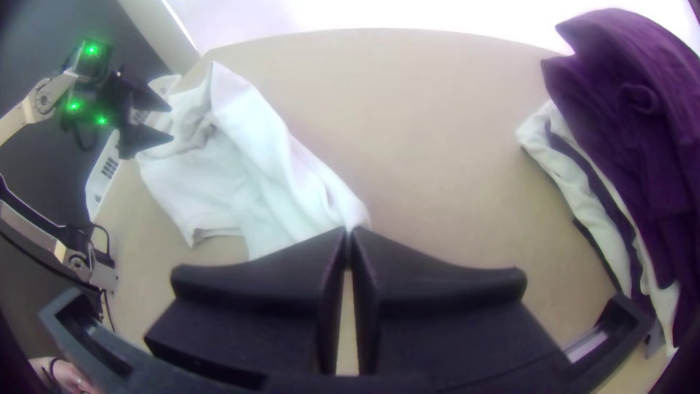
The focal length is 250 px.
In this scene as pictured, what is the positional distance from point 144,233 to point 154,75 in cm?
144.3

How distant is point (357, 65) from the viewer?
0.375 metres

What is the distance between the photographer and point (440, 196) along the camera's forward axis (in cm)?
23.2

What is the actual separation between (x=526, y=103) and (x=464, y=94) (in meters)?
0.086

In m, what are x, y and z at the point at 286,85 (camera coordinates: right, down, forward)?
(-0.109, -0.138, 0.401)

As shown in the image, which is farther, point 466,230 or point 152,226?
point 152,226

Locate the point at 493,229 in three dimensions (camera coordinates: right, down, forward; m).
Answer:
(0.131, 0.057, 0.199)

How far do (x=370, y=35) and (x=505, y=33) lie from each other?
0.301m

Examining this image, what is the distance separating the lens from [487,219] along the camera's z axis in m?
0.206

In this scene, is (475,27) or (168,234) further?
(475,27)

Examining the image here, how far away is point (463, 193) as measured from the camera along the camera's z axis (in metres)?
0.226

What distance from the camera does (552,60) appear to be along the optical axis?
13.9 centimetres

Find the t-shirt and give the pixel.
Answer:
(292,198)

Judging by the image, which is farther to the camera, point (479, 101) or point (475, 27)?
point (475, 27)

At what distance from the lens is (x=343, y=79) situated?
36.5cm

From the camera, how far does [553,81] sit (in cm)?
14.2

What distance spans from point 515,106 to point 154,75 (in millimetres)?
1834

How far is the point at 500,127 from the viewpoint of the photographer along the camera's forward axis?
0.818 feet
